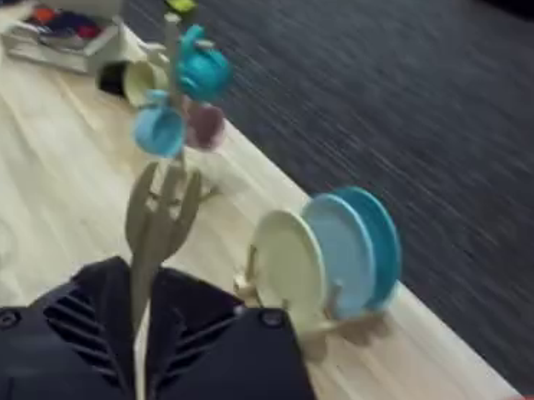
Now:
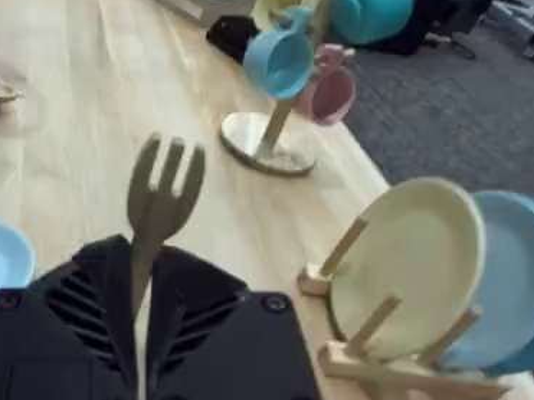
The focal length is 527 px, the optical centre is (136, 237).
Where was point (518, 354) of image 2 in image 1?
[370, 299]
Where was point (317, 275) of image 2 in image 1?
[244, 283]
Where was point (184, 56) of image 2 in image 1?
[89, 117]
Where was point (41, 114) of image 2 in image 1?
[11, 236]
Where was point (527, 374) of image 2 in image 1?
[401, 290]
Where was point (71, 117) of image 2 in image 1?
[33, 226]
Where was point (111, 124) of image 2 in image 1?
[63, 218]
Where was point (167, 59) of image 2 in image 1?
[79, 128]
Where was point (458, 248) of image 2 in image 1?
[308, 256]
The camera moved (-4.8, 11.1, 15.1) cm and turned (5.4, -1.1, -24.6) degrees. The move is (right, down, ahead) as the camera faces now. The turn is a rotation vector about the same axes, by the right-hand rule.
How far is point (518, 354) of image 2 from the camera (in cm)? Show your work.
Same point in image 1: (370, 299)
Lens distortion: small
Without the rotation = (370, 299) rotated by (-5.4, 1.1, 24.6) degrees = (328, 447)
Disparity in x = 328 - 518 = -190 px
Pixels from centre = 328 - 136 = 192 px
Depth = (focal length * move right - pixels from centre * move ahead) / disparity = (527 * (-4.8) - 192 * 15.1) / (-190) = (-2529.6 - 2899.2) / (-190) = -5428.8 / (-190) = 28.6 cm
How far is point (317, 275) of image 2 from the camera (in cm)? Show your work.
Same point in image 1: (244, 283)
Lens distortion: small
Without the rotation = (244, 283) rotated by (-5.4, 1.1, 24.6) degrees = (216, 376)
Disparity in x = 216 - 317 = -101 px
Pixels from centre = 216 - 136 = 80 px
Depth = (focal length * move right - pixels from centre * move ahead) / disparity = (527 * (-4.8) - 80 * 15.1) / (-101) = (-2529.6 - 1208) / (-101) = -3737.6 / (-101) = 37.0 cm
